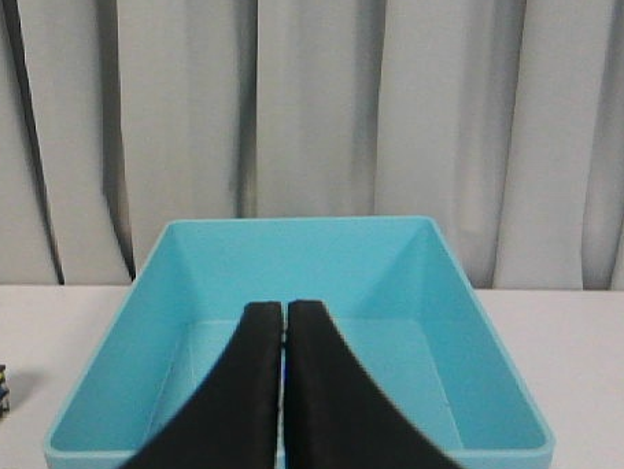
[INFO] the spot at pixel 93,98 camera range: 63.0 centimetres.
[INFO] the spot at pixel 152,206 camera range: 66.9 centimetres.
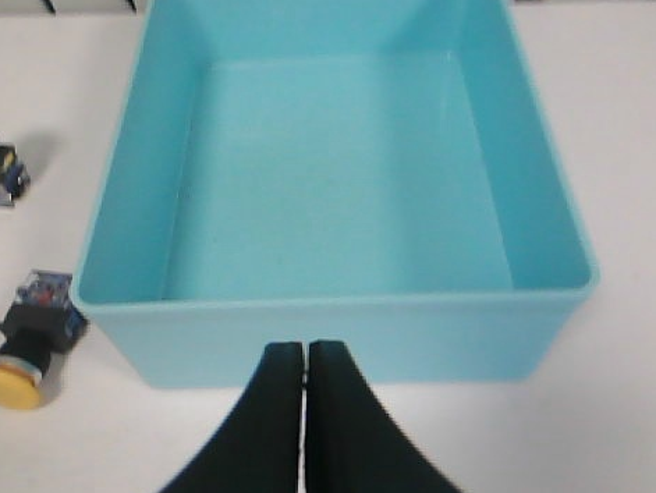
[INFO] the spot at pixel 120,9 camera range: 62.9 centimetres.
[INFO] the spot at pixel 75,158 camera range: 51.5 centimetres.
